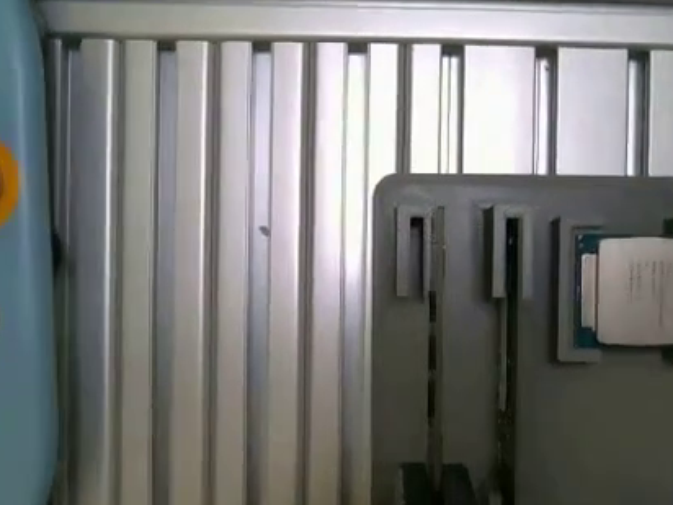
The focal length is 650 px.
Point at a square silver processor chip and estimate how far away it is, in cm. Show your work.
Location: (642, 281)
Endpoints: (642, 237), (642, 345)
Apparent size = 345 - 237 = 108 px
Actual size: about 4.2 cm
Depth = focal length * actual size / apparent size = 650 * 4.2 / 108 = 25.3 cm
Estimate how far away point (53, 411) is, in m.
0.241
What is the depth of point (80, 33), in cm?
26.8
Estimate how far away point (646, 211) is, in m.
0.262
